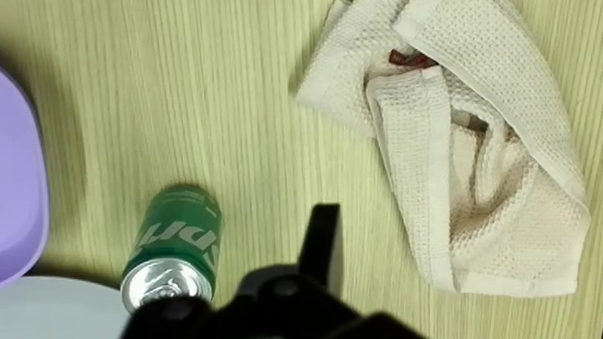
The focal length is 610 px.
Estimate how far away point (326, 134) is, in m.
0.475
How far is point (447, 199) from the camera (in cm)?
49.1
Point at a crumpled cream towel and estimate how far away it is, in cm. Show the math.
Pixel: (512, 54)
Opposite edges: (392, 190), (553, 76)
Size in pixels = √((553 - 392)² + (190 - 76)²) = 197 px
Actual size ≈ 15.6 cm
Distance from the camera = focal length · actual size / size in pixels = 610 · 15.6 / 197 = 48.3 cm
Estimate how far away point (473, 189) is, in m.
0.528
